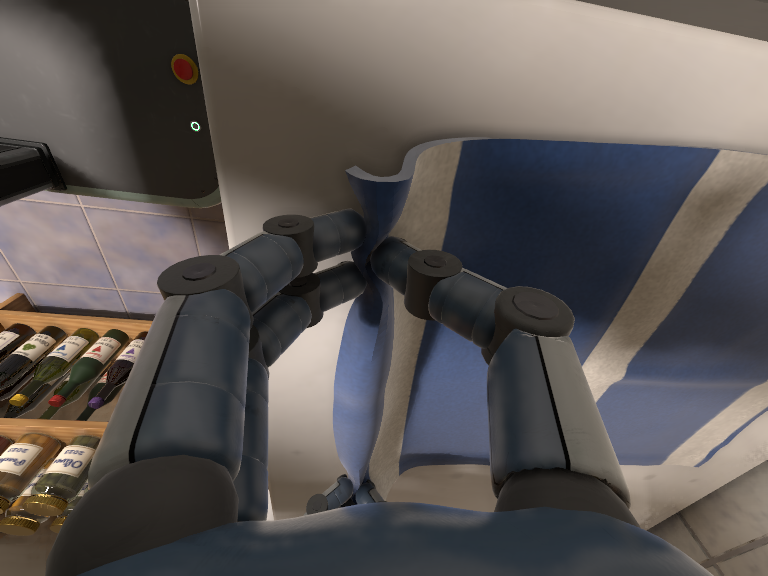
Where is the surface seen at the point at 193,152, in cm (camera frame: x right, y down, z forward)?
(-41.9, -29.8, 67.6)

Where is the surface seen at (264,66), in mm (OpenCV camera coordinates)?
(-47, -87, 121)

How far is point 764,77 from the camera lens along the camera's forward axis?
130 millimetres

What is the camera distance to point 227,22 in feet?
0.372

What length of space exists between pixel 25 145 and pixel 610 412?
1102mm

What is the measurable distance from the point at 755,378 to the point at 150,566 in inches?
15.08

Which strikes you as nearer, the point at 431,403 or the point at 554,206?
the point at 554,206

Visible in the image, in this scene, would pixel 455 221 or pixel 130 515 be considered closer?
pixel 130 515

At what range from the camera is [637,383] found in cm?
24.3

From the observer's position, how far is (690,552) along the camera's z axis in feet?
1.366

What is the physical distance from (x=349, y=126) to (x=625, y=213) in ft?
0.479

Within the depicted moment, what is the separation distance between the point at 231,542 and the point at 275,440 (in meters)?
0.281

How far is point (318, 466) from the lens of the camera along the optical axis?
309mm

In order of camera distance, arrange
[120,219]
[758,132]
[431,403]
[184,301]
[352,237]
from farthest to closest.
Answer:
[120,219], [431,403], [758,132], [352,237], [184,301]

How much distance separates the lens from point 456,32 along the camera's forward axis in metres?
0.118

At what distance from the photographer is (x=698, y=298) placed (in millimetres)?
196

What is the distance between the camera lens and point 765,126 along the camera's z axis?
0.142m

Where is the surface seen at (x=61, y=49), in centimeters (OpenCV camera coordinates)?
(-59.4, -44.0, 56.7)

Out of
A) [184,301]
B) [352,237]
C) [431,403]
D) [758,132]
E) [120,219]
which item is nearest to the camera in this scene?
[184,301]

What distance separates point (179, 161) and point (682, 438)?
0.943 m

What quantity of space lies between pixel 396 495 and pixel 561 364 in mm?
366

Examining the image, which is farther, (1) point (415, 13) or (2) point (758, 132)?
(2) point (758, 132)

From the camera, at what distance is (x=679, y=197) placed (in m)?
0.155
